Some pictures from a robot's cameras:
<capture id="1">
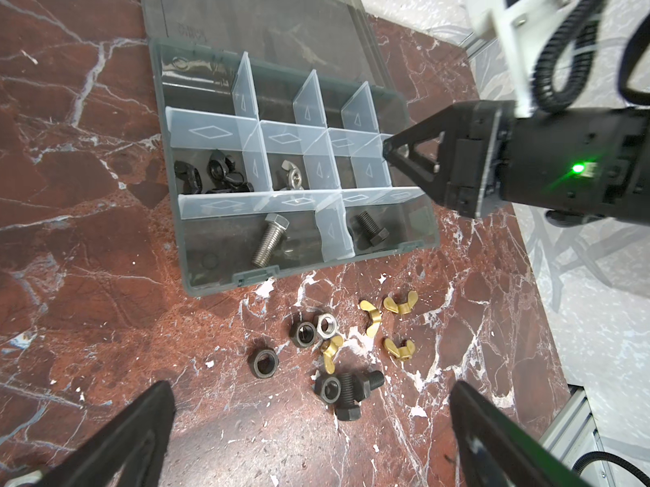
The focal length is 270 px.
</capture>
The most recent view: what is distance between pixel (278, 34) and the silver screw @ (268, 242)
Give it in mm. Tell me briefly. Straight-line distance, pixel (278, 34) to the silver screw @ (268, 242): 259 millimetres.
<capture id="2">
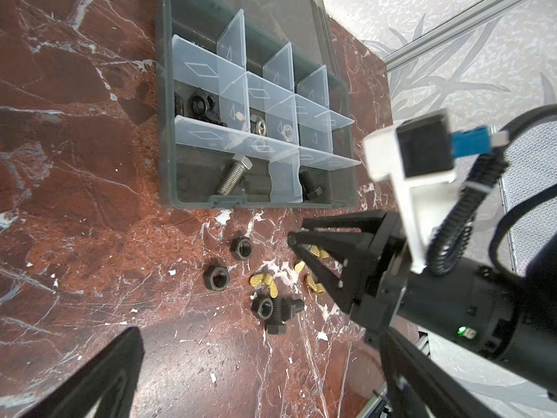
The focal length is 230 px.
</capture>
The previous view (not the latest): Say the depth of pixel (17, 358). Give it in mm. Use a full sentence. Pixel (17, 358) appears at a camera distance of 173 millimetres.
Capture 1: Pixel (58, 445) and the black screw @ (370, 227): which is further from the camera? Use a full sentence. Between pixel (58, 445) and the black screw @ (370, 227), the object deeper in the scene is the black screw @ (370, 227).
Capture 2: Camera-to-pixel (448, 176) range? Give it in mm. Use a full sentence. Pixel (448, 176) sits 140 millimetres from the camera.
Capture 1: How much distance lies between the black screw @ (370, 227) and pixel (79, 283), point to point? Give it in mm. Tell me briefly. Straight-line distance, the black screw @ (370, 227) to pixel (79, 283): 282 millimetres.
